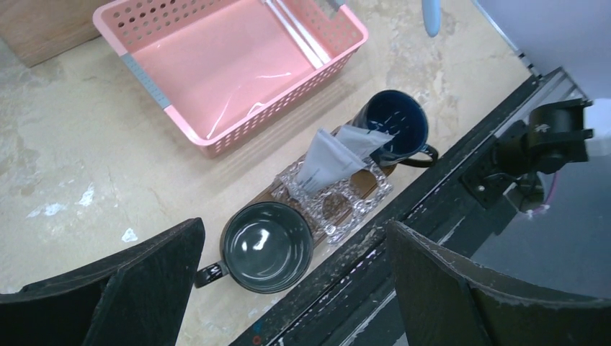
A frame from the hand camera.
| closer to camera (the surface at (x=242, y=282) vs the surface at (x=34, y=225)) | The surface at (x=242, y=282) |
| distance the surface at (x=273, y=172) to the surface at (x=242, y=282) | 18.7 centimeters |
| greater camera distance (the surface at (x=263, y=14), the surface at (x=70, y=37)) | The surface at (x=263, y=14) |
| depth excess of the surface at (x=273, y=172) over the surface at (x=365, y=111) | 7.1 centimeters |
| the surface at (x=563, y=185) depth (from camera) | 57.0 centimeters |
